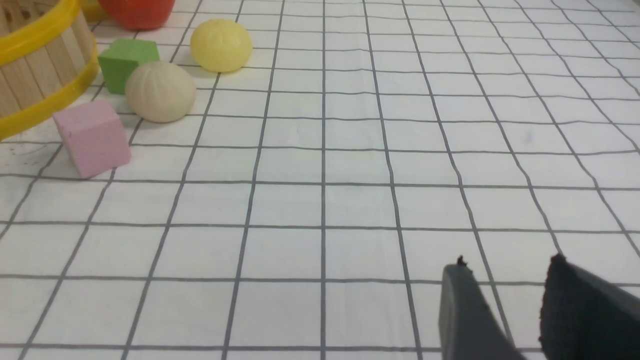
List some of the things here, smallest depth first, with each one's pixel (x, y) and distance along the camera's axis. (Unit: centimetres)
1. pink cube: [93, 134]; 29.6 cm
2. beige ball: [159, 92]; 33.8 cm
3. wooden basket: [48, 52]; 34.3 cm
4. green cube: [117, 63]; 36.7 cm
5. yellow ball: [223, 45]; 39.4 cm

